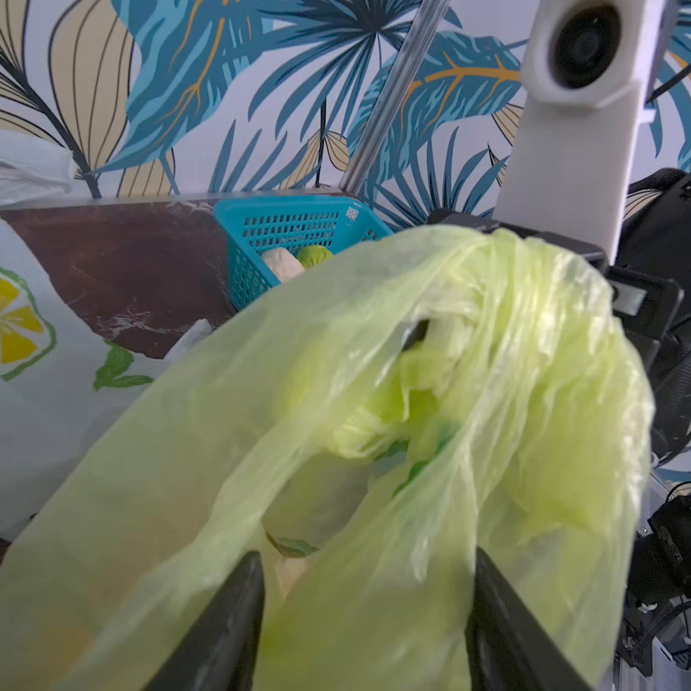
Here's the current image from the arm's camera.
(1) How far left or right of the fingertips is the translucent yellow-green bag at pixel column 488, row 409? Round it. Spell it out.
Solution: Right three centimetres.
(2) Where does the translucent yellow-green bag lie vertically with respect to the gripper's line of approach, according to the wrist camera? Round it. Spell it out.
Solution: Up four centimetres.
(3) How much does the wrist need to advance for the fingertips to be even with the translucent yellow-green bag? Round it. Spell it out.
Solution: One centimetre.
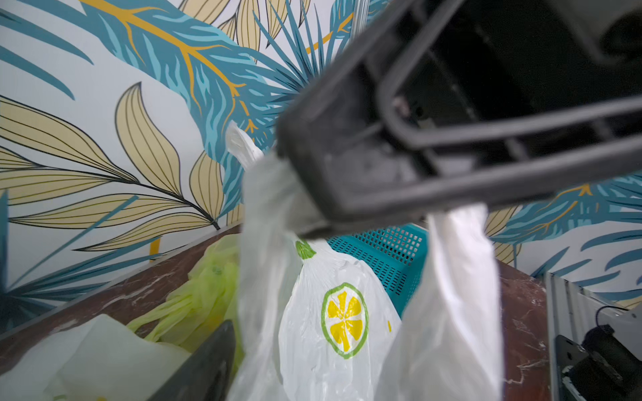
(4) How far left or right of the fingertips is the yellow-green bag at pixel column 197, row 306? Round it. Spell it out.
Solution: Left eighteen centimetres.
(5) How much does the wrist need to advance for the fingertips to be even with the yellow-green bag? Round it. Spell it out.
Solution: Sixteen centimetres.
